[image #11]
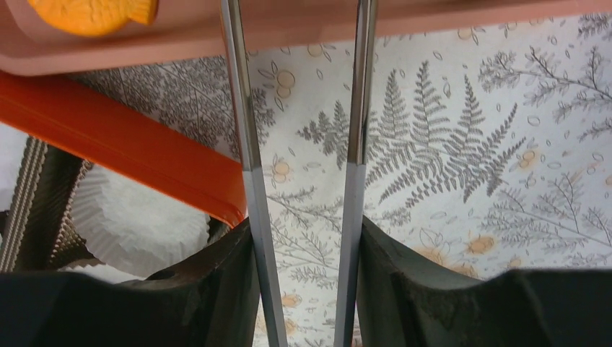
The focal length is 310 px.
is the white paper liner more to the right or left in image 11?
Left.
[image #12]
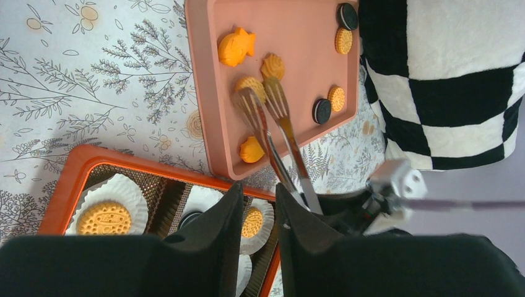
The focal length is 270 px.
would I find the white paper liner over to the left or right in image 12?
Left.
